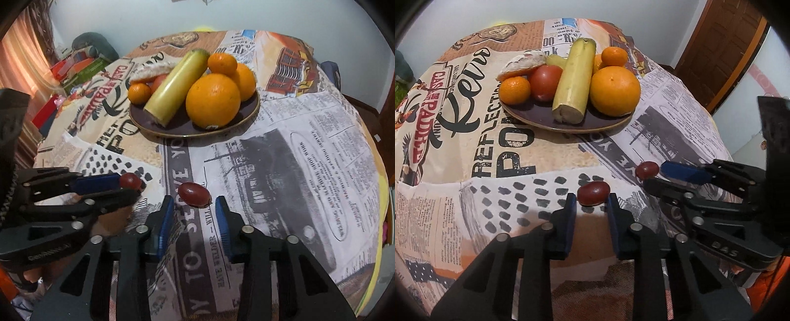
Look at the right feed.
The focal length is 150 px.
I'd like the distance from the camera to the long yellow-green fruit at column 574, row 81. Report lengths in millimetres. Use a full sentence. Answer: In camera coordinates, the long yellow-green fruit at column 574, row 81 has a depth of 137 mm.
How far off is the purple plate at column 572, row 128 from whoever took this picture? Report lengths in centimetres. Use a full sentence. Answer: Measured from the camera, the purple plate at column 572, row 128 is 15 cm away.
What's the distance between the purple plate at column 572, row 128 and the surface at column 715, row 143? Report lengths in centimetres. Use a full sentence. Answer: A straight line from the purple plate at column 572, row 128 to the surface at column 715, row 143 would be 26 cm long.
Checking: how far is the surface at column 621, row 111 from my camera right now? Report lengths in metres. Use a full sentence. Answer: The surface at column 621, row 111 lies at roughly 0.16 m from the camera.
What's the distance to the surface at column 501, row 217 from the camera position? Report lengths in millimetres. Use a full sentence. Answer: Along the camera's viewing axis, the surface at column 501, row 217 is 105 mm out.
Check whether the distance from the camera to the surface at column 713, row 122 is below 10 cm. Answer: No
